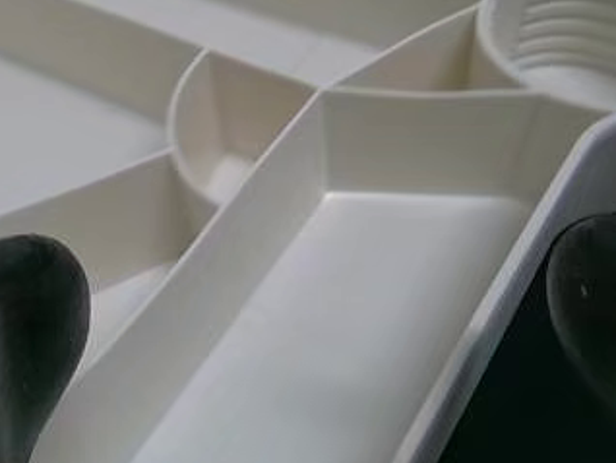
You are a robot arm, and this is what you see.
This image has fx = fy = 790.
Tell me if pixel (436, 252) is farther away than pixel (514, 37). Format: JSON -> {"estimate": false}
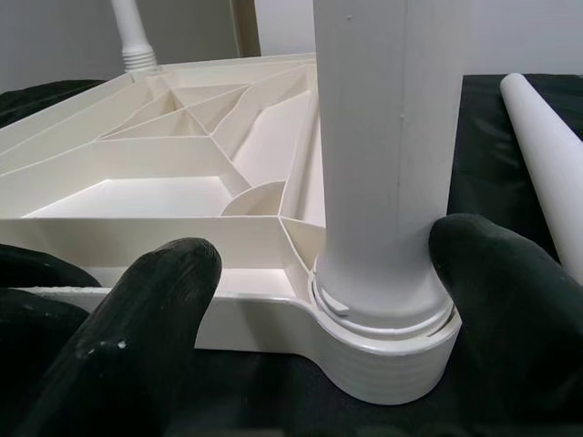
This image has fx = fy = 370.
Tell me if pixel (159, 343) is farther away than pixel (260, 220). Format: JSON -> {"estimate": false}
